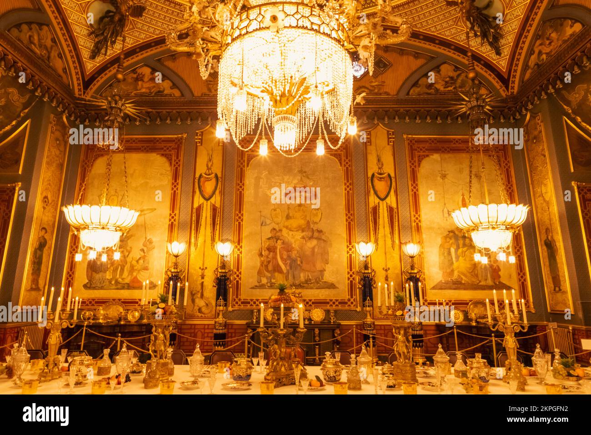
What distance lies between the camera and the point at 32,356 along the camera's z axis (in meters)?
5.59

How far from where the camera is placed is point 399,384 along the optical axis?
3578 millimetres

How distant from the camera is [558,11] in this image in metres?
7.93

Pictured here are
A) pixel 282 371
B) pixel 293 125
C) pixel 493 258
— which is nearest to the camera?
pixel 282 371

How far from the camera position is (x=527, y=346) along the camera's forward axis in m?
8.18

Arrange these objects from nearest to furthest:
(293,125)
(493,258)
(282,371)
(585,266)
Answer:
1. (282,371)
2. (293,125)
3. (585,266)
4. (493,258)

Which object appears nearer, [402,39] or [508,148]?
[402,39]

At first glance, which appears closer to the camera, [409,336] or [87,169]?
[409,336]

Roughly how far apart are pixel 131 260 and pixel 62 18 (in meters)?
6.21

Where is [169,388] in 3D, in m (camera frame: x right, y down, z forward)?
(-1.14, 1.54, 3.17)

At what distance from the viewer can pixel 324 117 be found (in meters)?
10.3

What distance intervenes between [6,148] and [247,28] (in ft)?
22.8

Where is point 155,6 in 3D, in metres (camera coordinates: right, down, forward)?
(-3.55, -5.36, 8.94)

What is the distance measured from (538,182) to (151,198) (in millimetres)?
10310

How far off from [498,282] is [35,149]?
12.1 meters

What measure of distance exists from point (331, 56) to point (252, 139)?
5.61 meters

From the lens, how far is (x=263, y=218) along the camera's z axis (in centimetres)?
973

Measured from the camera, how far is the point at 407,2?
8812 millimetres

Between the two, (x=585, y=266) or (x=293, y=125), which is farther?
(x=585, y=266)

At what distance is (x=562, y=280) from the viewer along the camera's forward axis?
816 cm

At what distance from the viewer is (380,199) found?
9.82 meters

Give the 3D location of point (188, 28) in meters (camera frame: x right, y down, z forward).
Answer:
(-1.79, -3.16, 5.89)

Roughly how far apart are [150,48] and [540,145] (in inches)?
424
